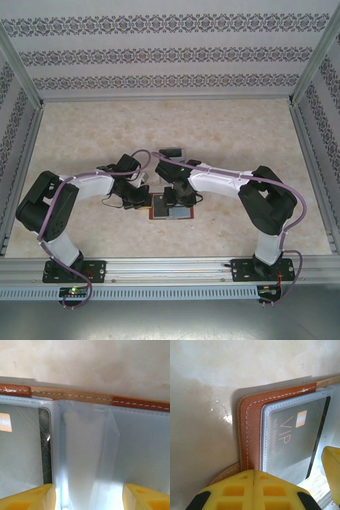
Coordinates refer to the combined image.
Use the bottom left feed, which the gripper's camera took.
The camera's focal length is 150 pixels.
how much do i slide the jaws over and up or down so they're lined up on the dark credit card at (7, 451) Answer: 5.3cm to the left; 2.0cm up
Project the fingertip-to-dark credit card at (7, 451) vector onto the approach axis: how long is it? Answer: 1.4cm
